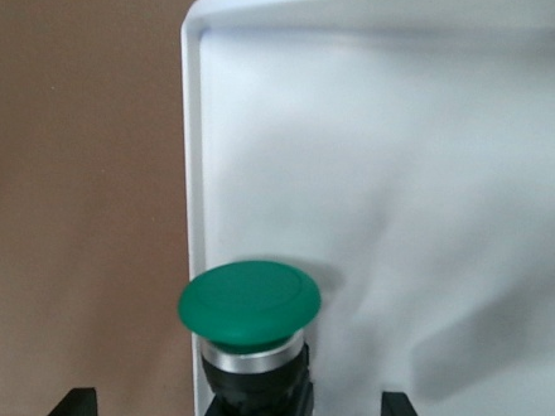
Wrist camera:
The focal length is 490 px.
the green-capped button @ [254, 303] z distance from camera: 5 in.
